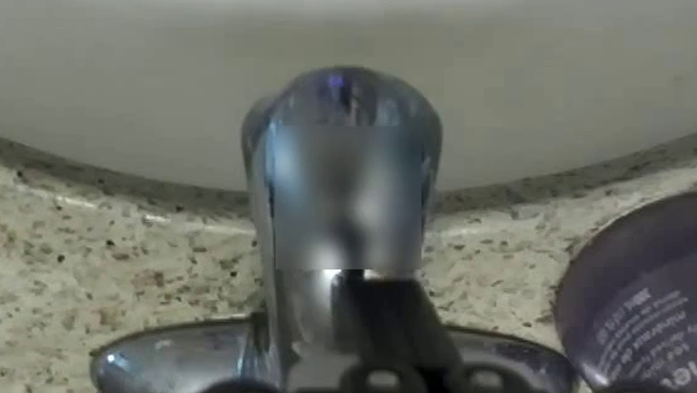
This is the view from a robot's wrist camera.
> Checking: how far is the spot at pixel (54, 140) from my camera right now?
The spot at pixel (54, 140) sits about 27.5 centimetres away.
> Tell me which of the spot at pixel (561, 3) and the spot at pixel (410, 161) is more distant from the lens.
It would be the spot at pixel (561, 3).
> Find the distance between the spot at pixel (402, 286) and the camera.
Depth: 16.6 centimetres.
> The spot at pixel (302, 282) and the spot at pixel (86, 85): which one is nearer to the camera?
The spot at pixel (302, 282), I think.
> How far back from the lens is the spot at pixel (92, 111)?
Estimated at 27.7 centimetres.
